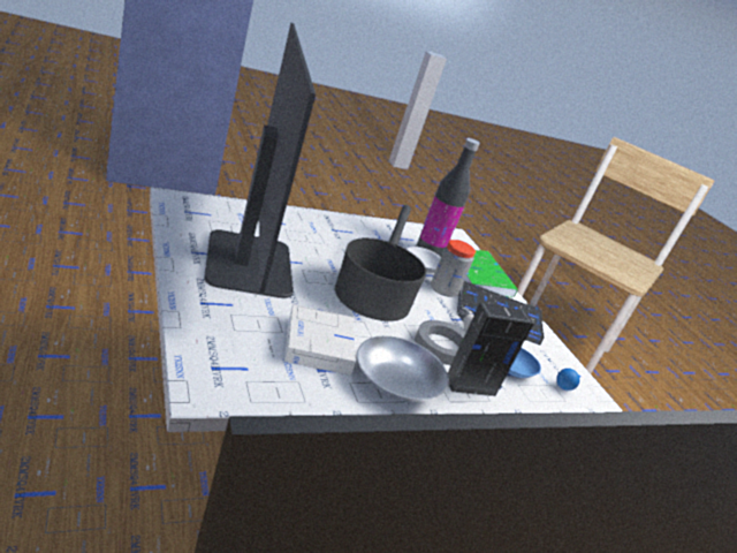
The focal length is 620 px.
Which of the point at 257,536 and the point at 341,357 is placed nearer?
the point at 257,536

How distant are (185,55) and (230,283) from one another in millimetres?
1749

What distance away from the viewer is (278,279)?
3.967 feet

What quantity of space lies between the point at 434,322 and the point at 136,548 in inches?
32.03

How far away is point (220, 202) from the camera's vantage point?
1446 millimetres

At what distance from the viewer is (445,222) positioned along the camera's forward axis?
4.821 feet

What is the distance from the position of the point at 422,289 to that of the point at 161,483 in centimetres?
78.7

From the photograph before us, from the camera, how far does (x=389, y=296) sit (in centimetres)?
118.0

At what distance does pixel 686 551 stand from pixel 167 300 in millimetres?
895

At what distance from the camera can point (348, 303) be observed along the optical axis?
1.21 meters

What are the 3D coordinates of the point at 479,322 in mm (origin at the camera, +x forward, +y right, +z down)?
(1024, 184, 75)

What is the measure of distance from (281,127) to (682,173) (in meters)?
1.94

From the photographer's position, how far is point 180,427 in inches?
33.70

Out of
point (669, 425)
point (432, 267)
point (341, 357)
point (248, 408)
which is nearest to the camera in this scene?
point (669, 425)

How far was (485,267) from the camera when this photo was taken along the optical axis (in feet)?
5.00

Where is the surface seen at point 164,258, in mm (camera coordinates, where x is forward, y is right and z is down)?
(1169, -387, -34)

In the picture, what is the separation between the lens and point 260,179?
112.5 cm

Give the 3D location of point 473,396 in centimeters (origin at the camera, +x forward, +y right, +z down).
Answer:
(108.9, 18.6, 21.2)

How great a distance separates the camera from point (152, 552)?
4.391 ft

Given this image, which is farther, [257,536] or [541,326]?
[541,326]

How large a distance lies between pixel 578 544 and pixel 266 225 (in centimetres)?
66.2

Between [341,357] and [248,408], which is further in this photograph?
[341,357]

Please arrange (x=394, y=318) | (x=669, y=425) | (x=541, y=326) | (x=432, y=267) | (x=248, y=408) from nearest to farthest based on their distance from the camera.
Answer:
(x=669, y=425) → (x=248, y=408) → (x=394, y=318) → (x=541, y=326) → (x=432, y=267)
